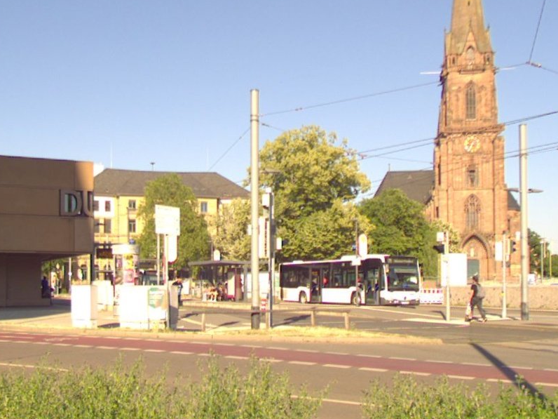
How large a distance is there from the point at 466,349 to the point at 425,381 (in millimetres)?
6107

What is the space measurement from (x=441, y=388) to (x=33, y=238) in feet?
92.6

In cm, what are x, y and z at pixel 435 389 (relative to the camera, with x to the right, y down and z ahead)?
(218, 247, 999)

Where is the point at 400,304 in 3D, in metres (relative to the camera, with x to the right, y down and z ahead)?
(6.46, 4.96, 38.29)

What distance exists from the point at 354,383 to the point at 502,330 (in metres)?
14.7

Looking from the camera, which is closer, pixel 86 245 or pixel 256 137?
pixel 256 137

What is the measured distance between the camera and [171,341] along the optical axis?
1711 cm

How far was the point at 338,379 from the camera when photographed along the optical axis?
35.6 ft

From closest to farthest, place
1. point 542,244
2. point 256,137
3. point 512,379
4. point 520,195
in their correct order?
point 512,379
point 256,137
point 520,195
point 542,244

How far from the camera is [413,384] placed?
34.2 ft

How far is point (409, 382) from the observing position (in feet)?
34.9

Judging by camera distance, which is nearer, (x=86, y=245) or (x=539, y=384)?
(x=539, y=384)

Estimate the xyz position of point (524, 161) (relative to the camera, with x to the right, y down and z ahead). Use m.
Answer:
(9.01, -1.67, 27.25)

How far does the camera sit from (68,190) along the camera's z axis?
35.4m

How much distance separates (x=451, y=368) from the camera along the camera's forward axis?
12.6 m

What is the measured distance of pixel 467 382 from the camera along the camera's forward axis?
35.2 feet

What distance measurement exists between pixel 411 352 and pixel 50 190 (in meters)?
24.8

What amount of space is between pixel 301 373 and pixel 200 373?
1711 millimetres

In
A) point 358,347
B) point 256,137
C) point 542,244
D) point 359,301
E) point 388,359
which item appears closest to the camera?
point 388,359

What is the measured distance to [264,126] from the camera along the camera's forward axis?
21.7 metres

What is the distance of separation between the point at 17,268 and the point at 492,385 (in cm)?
3222

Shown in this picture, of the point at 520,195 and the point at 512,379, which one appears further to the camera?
the point at 520,195

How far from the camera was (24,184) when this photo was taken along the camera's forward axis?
34291 mm
